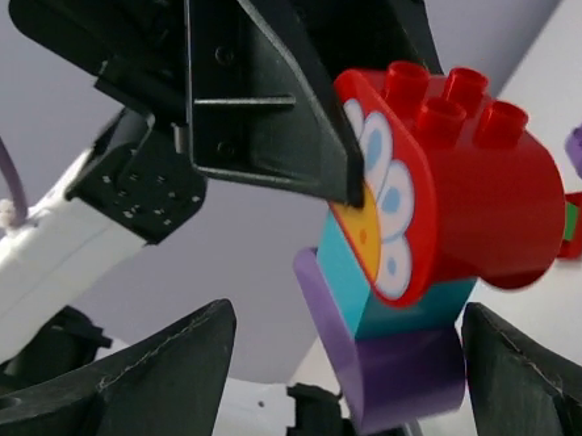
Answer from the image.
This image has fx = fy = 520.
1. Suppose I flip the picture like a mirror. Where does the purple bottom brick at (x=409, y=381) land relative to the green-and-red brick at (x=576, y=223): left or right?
right
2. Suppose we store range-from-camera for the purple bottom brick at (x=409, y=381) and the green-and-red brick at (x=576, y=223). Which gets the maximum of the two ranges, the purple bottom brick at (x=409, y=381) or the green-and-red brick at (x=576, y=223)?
the green-and-red brick
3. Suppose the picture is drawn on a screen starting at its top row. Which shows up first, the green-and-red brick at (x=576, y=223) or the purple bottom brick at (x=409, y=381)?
the green-and-red brick
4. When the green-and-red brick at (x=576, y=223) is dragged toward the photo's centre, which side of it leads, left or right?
left
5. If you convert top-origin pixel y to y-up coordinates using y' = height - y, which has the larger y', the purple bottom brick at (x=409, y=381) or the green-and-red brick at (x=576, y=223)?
the green-and-red brick
